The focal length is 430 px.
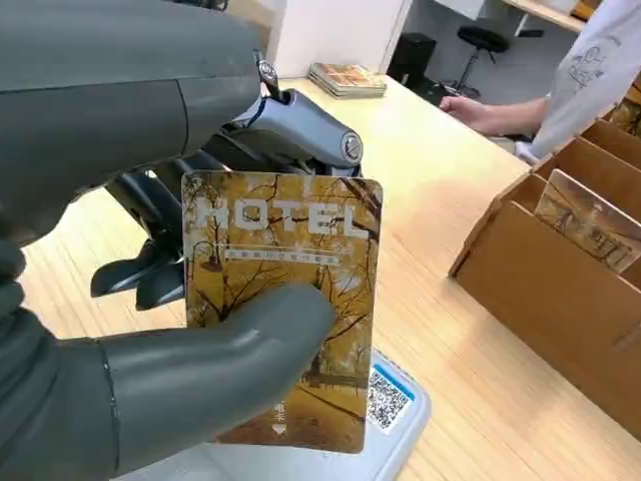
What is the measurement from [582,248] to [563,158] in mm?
83

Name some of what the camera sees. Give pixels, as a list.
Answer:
- small code sticker (386,400)
- hotel card (279,270)

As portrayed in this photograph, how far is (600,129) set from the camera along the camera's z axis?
0.27 meters

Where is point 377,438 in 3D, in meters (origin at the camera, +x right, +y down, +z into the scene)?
(0.023, 0.079, 0.169)

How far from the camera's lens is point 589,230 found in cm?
20.1

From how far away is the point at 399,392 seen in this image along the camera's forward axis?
188 mm

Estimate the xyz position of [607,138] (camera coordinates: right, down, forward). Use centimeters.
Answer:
(18.2, -6.5, 26.8)

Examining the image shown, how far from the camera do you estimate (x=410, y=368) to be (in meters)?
0.21

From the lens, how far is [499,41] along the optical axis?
188.9 cm

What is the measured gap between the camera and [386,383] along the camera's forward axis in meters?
0.19

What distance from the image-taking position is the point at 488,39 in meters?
1.89

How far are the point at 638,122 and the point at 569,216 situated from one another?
104 millimetres

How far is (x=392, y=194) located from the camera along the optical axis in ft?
1.10
